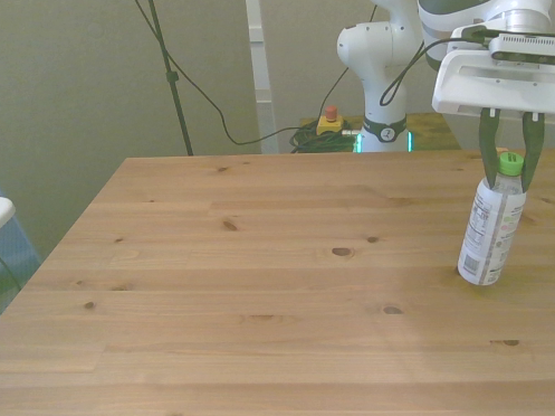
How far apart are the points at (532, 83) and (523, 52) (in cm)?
4.1
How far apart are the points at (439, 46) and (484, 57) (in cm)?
11.1
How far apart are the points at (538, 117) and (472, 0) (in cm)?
17.7
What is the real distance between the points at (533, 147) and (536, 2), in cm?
18.8
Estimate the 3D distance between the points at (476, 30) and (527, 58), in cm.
7.3
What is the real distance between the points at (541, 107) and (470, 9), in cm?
16.2
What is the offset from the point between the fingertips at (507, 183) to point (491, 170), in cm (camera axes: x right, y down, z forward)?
-2.0, -1.6, -0.4
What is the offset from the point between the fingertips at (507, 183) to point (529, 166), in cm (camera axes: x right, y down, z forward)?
2.3, -2.1, -0.8
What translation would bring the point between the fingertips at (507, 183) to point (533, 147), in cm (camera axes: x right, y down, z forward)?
3.0, -4.4, -0.1
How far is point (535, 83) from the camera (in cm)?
53.9
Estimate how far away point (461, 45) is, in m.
0.56
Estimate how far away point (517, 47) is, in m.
0.54
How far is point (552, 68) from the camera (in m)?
0.54
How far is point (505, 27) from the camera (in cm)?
54.3
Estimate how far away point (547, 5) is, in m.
0.56
